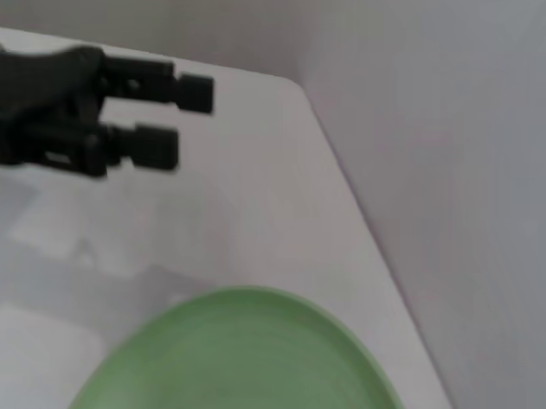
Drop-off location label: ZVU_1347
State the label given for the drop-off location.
The drop-off location label is ZVU_1347.
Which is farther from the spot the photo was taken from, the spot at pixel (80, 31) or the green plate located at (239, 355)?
spot at pixel (80, 31)
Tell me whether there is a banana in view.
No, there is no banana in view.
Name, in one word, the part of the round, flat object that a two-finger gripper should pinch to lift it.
Rim
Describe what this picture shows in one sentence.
A black two-fingered gripper is held over a white surface with a round green plate on it, next to a plain pale wall.
